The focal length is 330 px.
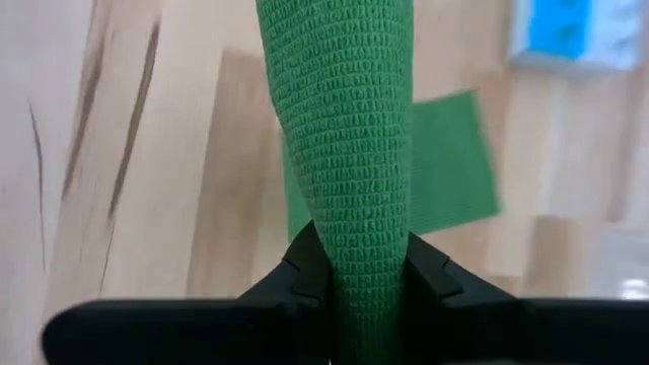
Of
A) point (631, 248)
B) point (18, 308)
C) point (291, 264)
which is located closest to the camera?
point (291, 264)

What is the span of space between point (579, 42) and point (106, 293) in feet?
1.275

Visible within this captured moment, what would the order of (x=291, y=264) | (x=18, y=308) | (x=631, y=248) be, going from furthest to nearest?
(x=631, y=248) → (x=18, y=308) → (x=291, y=264)

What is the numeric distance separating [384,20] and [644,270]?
1.129ft

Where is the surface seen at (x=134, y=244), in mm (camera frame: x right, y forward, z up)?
(-130, 224, -43)

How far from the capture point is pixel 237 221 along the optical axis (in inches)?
9.15

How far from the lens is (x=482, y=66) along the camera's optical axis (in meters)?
0.255

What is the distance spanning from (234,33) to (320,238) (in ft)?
0.658

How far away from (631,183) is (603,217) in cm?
3.8

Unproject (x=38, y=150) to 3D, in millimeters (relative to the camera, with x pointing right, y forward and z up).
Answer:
(-189, 216, 21)

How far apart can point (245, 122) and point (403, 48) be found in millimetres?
173

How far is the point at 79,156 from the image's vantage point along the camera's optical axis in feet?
0.718

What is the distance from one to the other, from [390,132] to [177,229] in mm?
198

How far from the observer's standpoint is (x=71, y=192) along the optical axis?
219 mm

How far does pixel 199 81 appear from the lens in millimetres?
228

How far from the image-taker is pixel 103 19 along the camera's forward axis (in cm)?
22.0

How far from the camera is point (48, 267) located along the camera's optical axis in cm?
21.8

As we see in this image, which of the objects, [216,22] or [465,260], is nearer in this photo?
[216,22]

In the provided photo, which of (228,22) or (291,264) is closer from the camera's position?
(291,264)

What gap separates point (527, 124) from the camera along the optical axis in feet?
0.853

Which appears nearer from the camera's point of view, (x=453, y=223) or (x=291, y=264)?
(x=291, y=264)

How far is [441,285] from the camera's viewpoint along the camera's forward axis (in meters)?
0.063

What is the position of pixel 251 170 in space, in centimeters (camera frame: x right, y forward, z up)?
(-5.1, 23.3, 0.8)
